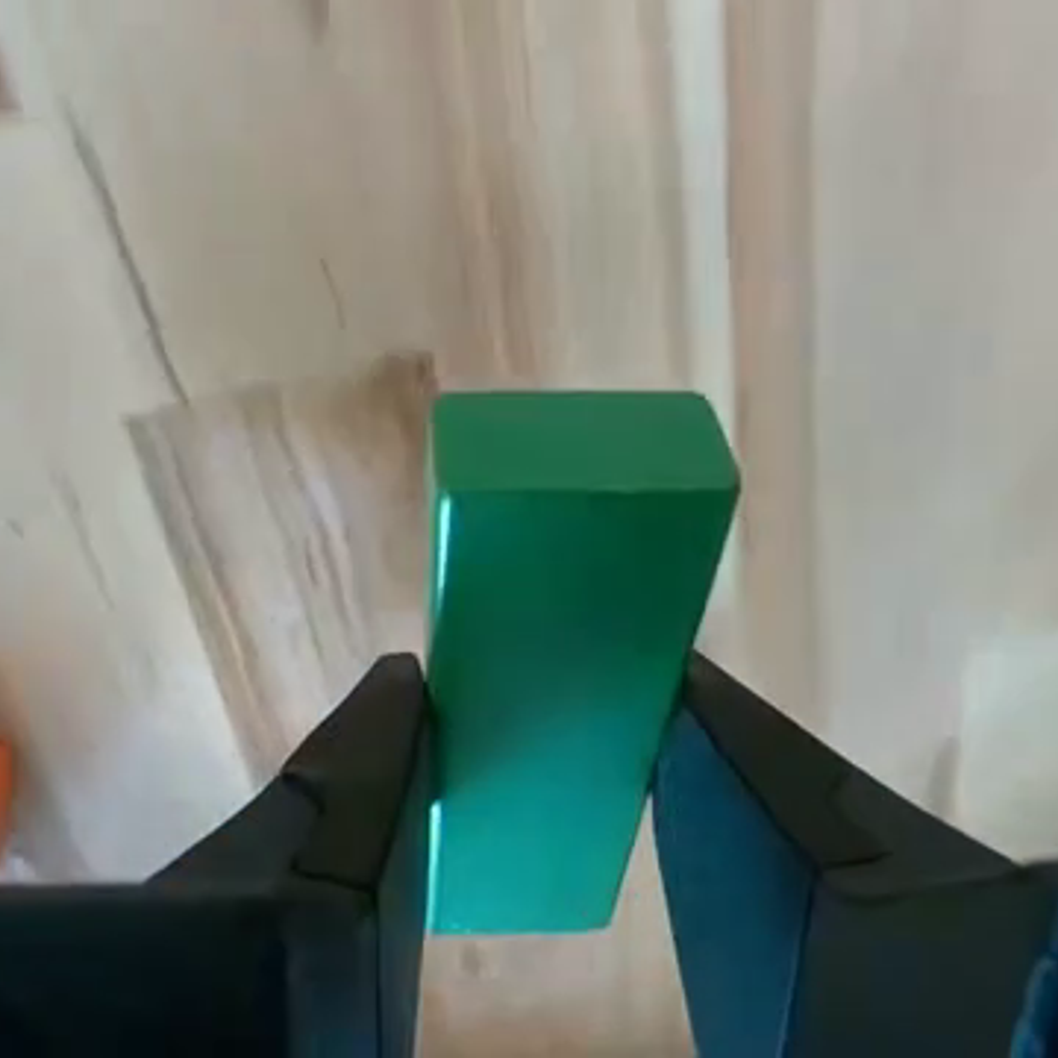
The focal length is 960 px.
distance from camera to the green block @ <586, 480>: 0.077 m
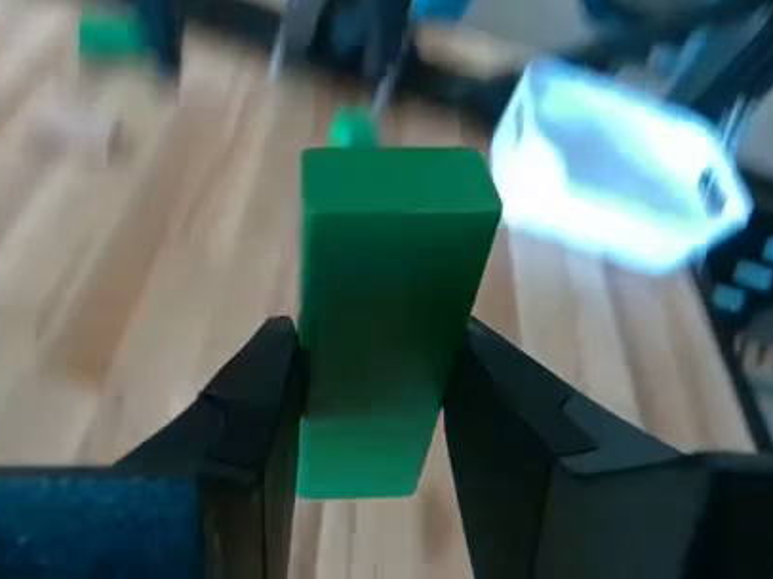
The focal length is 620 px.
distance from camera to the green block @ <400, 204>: 0.078 m
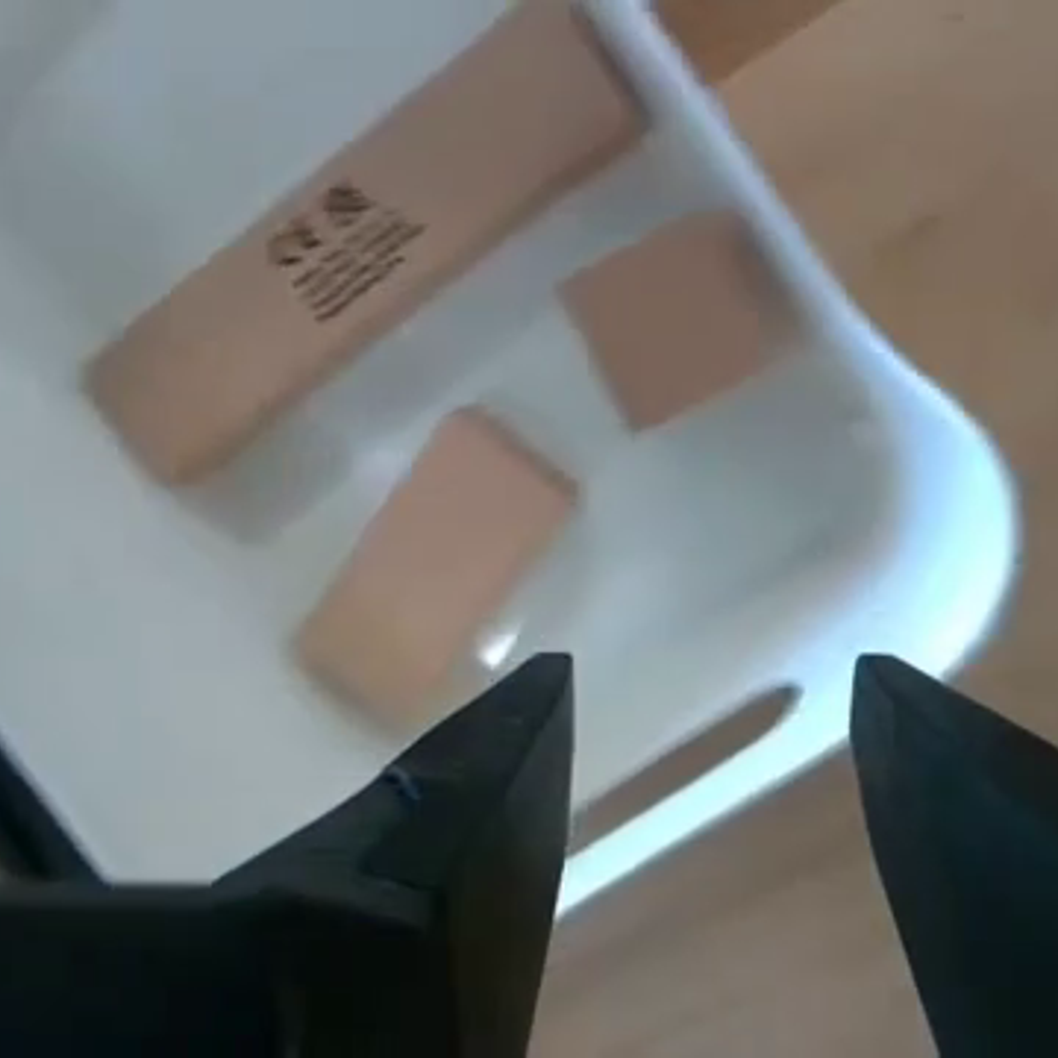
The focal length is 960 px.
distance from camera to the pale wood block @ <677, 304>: 0.168 m
